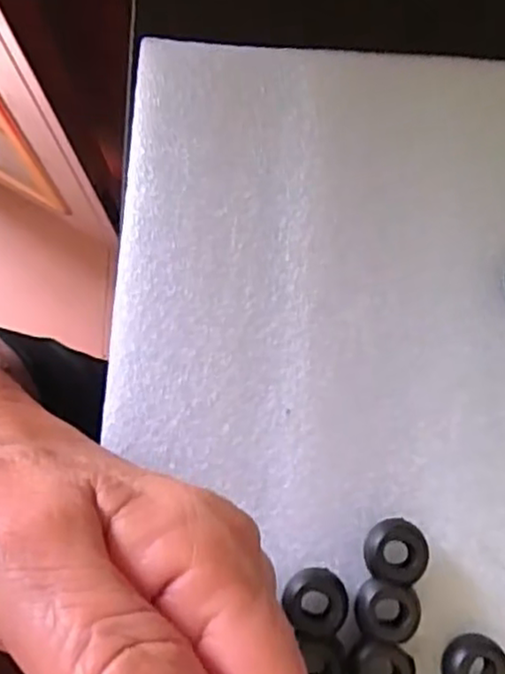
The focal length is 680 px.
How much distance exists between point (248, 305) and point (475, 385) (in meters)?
0.083

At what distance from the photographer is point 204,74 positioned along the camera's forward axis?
0.284 m

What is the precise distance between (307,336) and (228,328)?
27 millimetres

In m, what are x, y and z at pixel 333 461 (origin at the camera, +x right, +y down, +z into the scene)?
(0.026, 0.040, 0.222)

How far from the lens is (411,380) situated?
0.766 feet

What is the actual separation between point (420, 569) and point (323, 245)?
115mm

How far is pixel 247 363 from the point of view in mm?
231

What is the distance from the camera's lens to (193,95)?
0.911 feet

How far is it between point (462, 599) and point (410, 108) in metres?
0.181

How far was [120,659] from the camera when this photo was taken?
0.117m

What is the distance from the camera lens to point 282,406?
0.227 m

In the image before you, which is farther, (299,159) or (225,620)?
(299,159)

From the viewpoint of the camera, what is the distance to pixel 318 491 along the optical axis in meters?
0.220

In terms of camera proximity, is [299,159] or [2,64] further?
[2,64]

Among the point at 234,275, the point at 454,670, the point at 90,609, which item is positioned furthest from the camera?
the point at 234,275

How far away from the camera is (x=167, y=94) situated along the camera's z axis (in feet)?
0.906

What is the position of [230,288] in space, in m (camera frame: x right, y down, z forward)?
(-0.008, -0.017, 0.240)

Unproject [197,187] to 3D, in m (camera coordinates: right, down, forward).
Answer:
(-0.021, -0.056, 0.255)

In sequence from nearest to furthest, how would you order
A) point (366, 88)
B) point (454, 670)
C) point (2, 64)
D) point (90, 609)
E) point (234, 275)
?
point (90, 609)
point (454, 670)
point (234, 275)
point (366, 88)
point (2, 64)

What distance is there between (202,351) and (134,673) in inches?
4.94

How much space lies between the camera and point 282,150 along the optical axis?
263mm

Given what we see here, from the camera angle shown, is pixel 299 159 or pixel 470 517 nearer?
pixel 470 517

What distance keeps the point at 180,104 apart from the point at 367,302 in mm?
112
